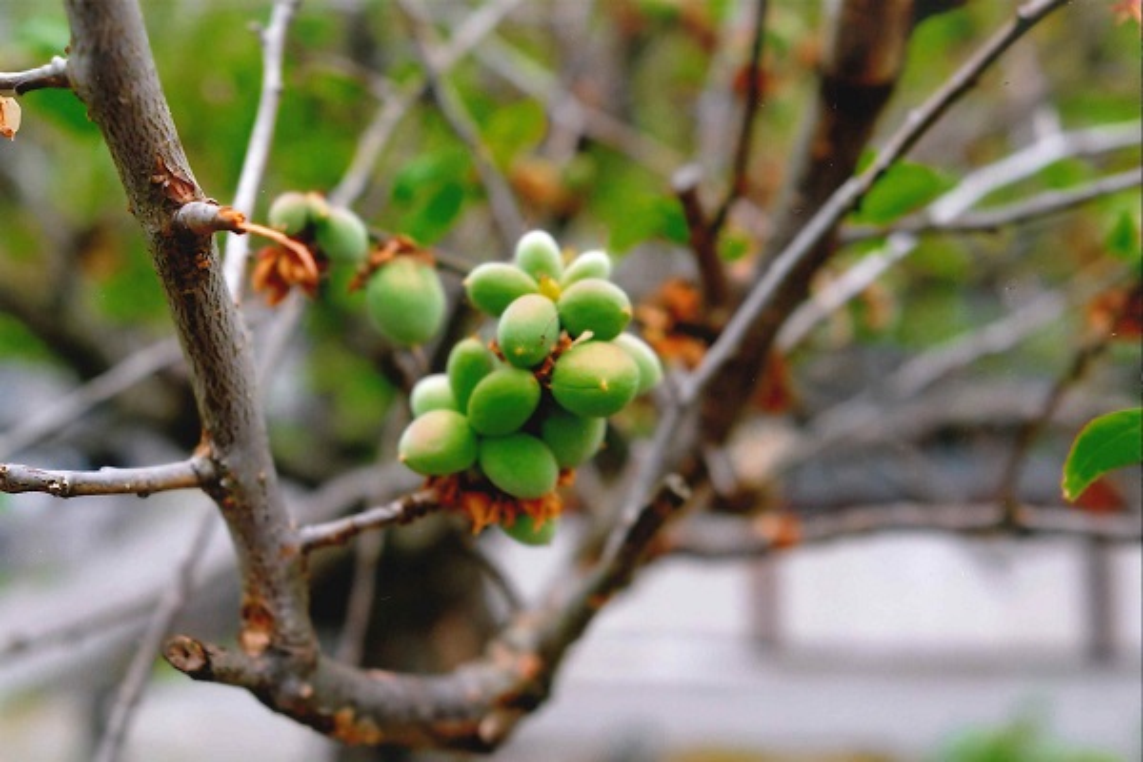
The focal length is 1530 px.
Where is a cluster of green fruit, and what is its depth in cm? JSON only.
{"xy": [532, 376], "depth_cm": 33.8}
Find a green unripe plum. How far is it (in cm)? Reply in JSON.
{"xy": [595, 380], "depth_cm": 32.6}
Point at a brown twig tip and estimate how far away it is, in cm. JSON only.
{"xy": [210, 218], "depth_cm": 28.9}
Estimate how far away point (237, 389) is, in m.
0.326
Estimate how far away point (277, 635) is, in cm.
36.2
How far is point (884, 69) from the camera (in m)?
0.443
